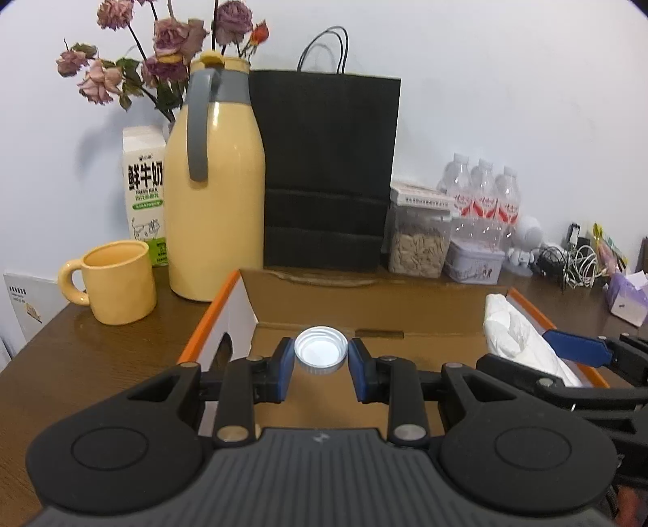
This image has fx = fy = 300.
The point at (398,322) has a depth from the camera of 34 cm.
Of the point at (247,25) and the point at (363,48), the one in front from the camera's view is the point at (247,25).
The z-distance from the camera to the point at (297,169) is 46 cm.
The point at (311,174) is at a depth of 46 cm.
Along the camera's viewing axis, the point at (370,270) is 51 cm out.
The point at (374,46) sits 46 cm from the camera.
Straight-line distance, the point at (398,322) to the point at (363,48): 51 cm.
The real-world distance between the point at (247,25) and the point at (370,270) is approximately 44 cm.
